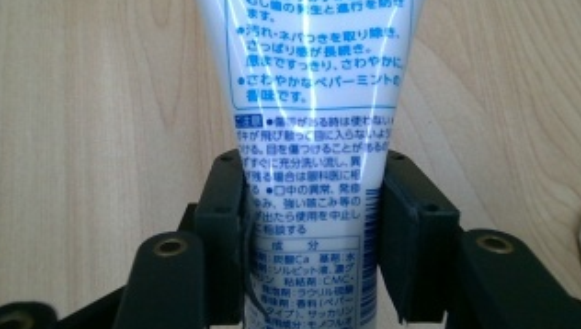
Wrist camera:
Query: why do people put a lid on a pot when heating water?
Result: it keeps the heat in so the water boils faster.
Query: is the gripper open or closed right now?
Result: closed around an object
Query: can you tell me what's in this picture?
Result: a black gripper is holding a white tube covered in blue japanese text, with a light wood-grain surface behind it.
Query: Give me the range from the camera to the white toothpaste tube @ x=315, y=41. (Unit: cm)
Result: 7.2 centimeters
